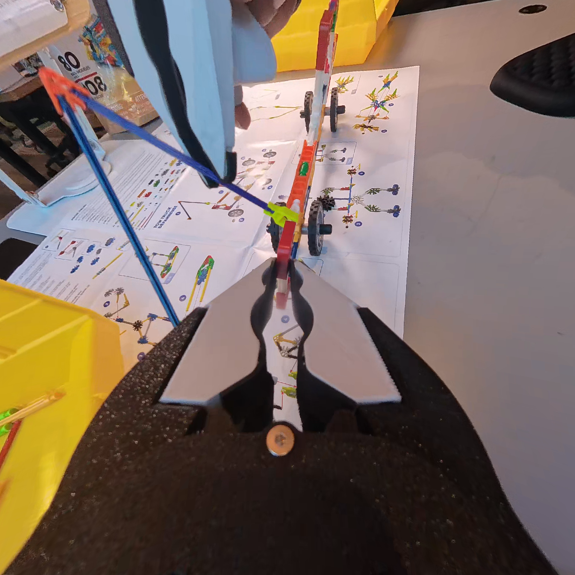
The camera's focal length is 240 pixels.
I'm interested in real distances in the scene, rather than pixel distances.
Q: Distance, the spot at pixel (504, 478) to the spot at pixel (0, 552)? Roughly is fine. Answer in a sentence.
A: The segment joining the spot at pixel (504, 478) and the spot at pixel (0, 552) has a length of 29 cm.
Q: How far away does the spot at pixel (83, 49) sit from the point where this was shot? Roughly is fine. Answer in a sentence.
A: The z-distance from the camera to the spot at pixel (83, 49) is 38 cm.
Q: Which is the closer of the two, the spot at pixel (0, 552) or the spot at pixel (44, 213)? Answer in a sentence.
A: Looking at the spot at pixel (0, 552) and the spot at pixel (44, 213), the camera sits closer to the spot at pixel (0, 552).
